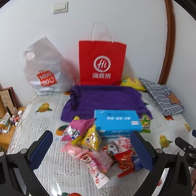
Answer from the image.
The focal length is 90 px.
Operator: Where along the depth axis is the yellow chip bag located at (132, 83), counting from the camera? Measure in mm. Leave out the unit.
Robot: 549
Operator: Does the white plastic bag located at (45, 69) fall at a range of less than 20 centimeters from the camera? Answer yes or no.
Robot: No
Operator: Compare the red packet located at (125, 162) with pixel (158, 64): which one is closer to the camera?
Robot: red packet located at (125, 162)
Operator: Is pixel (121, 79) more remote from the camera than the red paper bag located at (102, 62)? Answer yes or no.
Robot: Yes
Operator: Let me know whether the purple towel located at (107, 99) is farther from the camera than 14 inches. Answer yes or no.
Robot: Yes
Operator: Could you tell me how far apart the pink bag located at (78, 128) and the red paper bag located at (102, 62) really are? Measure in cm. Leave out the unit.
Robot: 33.0
